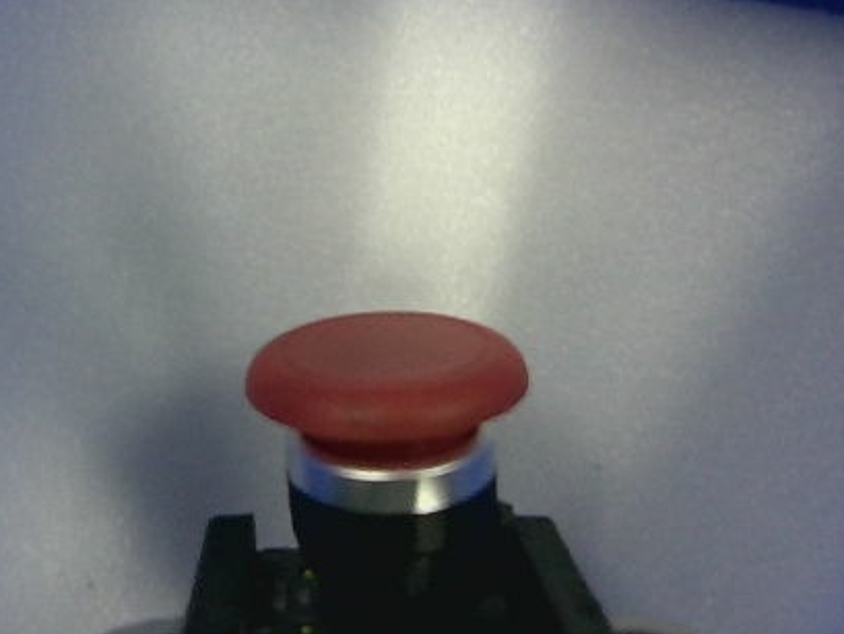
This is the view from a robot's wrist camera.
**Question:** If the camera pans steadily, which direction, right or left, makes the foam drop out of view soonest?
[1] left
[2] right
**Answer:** [2]

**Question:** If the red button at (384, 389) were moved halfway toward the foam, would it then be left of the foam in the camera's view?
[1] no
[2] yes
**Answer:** [1]

